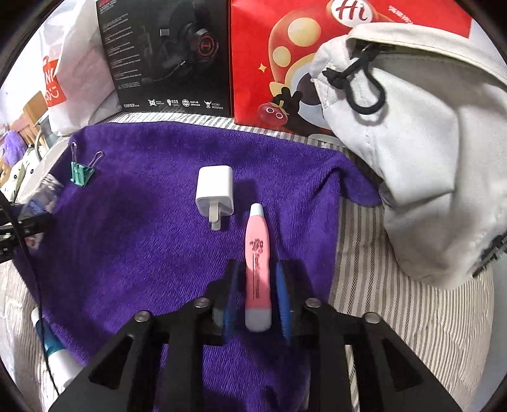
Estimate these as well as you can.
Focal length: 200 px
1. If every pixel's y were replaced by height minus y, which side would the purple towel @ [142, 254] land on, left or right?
left
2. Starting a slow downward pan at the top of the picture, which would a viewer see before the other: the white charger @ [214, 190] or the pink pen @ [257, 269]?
the white charger
